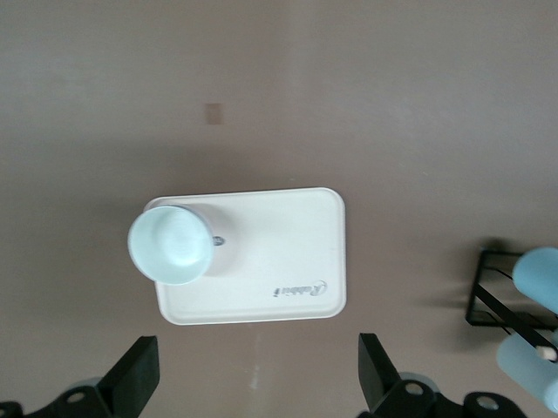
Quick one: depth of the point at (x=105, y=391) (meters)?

0.112

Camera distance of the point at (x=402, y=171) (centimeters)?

50.6

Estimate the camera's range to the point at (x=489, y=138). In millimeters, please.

493

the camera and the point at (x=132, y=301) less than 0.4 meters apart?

No

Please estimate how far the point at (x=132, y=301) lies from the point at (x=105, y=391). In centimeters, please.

50.2

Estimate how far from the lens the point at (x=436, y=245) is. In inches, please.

21.1

